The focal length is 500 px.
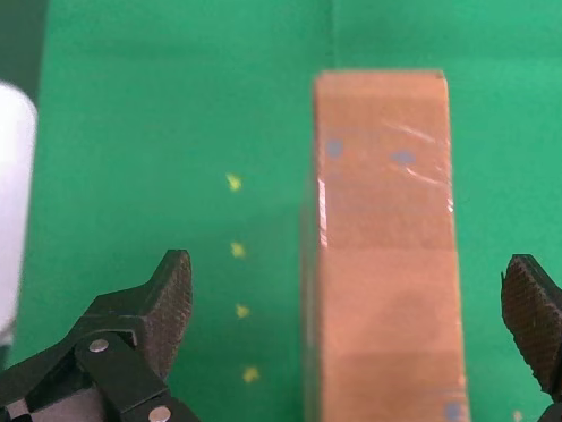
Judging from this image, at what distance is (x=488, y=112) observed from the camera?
41.3cm

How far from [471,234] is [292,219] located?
0.148 meters

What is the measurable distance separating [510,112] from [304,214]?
196 mm

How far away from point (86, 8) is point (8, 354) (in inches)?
12.41

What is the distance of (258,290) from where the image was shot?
0.408m

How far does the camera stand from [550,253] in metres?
0.383

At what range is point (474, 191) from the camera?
0.401 meters

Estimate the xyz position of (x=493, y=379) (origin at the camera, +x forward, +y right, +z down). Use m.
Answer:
(0.369, 0.167, 0.132)

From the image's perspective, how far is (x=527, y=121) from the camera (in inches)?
16.04

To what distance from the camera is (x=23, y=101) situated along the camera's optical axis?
18.41 inches

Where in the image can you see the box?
(388, 268)

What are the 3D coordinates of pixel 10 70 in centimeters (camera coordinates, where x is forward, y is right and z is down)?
(47.6, -24.5, -12.7)

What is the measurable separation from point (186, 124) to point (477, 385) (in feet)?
1.070

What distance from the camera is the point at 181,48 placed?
1.512 ft

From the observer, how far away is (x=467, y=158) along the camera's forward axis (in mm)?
407
